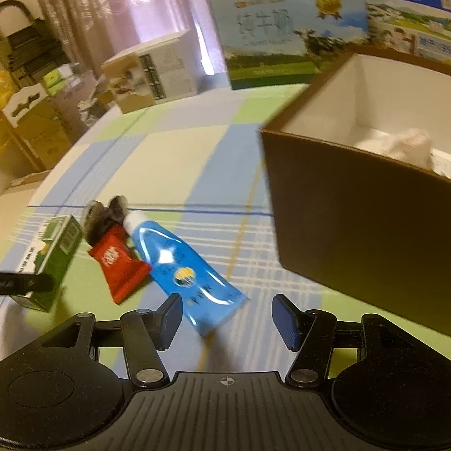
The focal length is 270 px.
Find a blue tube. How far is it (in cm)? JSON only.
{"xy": [210, 300], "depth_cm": 20.0}
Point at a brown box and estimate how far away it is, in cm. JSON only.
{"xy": [398, 236], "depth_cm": 11.0}
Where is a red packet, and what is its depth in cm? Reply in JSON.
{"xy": [124, 273], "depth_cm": 21.5}
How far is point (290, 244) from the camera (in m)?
0.17
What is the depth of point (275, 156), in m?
0.12
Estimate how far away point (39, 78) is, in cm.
116.5
